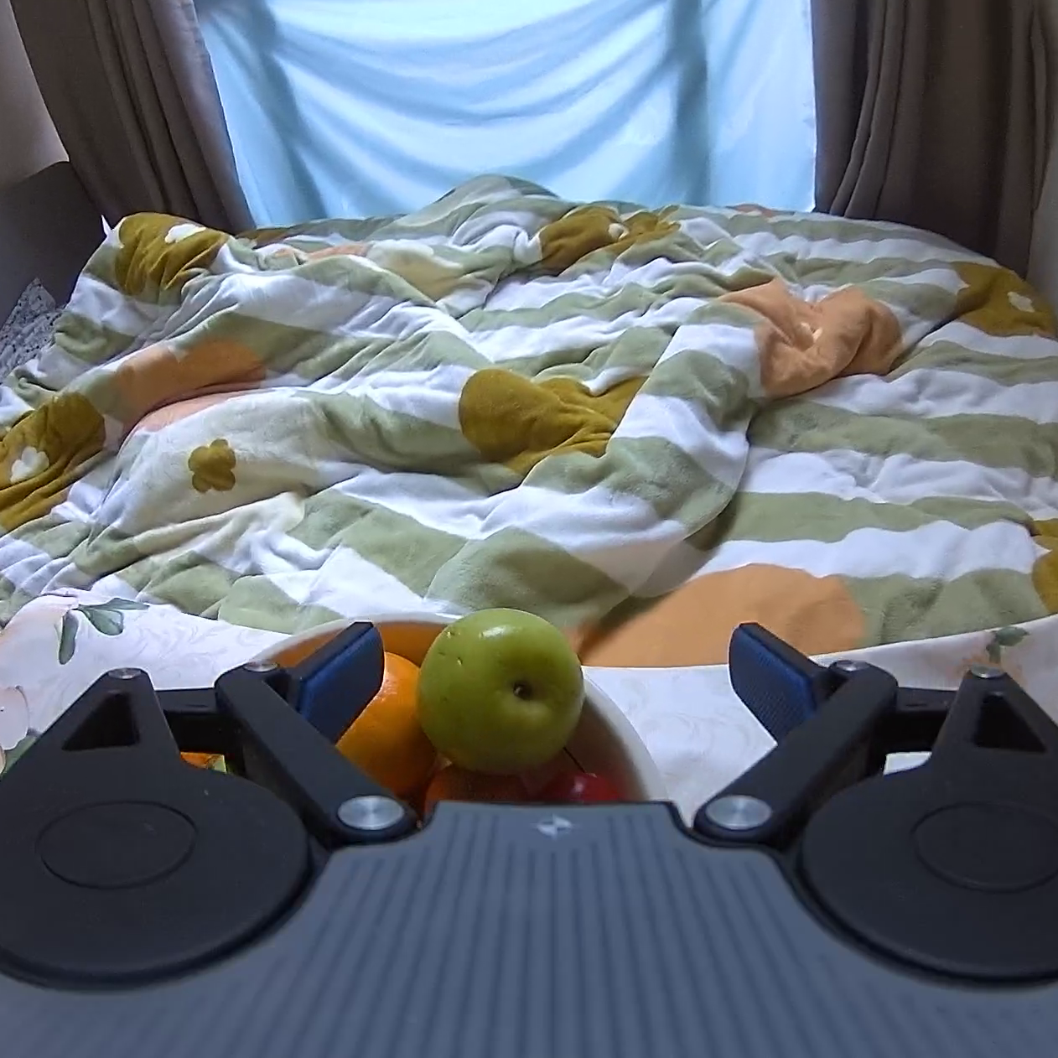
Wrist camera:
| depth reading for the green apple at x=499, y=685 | 169 mm |
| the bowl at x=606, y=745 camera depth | 190 mm |
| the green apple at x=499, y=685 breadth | 49 mm |
